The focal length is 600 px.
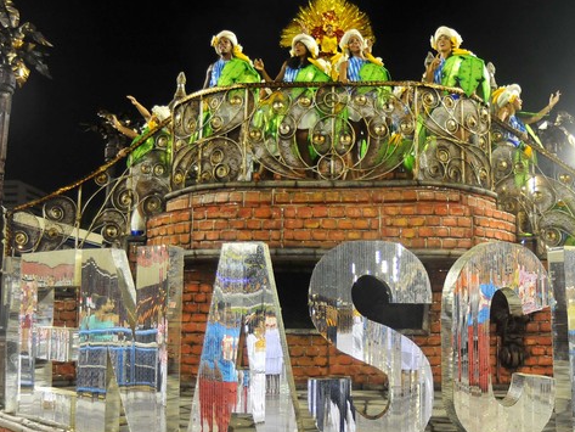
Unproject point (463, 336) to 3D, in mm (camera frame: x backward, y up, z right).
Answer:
(-3847, -778, 1139)

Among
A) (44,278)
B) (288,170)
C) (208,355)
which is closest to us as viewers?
(208,355)

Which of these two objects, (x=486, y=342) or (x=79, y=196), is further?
(x=79, y=196)

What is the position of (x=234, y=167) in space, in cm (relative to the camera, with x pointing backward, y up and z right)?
(-600, 48, -53)

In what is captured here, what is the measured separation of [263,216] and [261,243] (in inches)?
67.3

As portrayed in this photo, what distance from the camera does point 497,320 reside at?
20.1ft

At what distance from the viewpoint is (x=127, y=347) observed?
4152 mm

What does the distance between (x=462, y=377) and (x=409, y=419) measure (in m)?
0.43

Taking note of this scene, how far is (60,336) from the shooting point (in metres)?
4.70

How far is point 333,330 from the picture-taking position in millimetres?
3836

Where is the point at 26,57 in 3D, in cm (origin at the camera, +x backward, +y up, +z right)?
(-840, 217, -358)

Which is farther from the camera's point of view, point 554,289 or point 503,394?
point 503,394

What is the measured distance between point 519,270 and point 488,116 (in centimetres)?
266

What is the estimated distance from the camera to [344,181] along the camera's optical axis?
5.64 meters

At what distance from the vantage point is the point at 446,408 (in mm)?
3789

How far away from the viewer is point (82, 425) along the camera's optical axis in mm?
4280

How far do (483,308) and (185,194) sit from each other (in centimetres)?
333

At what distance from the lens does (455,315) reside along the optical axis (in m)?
3.83

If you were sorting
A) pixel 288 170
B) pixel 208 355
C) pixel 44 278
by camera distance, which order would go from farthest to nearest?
pixel 288 170 > pixel 44 278 > pixel 208 355

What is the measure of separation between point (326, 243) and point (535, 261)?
1.96 meters

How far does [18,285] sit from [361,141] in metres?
3.57

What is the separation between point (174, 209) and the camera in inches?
247

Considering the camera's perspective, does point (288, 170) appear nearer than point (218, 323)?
No
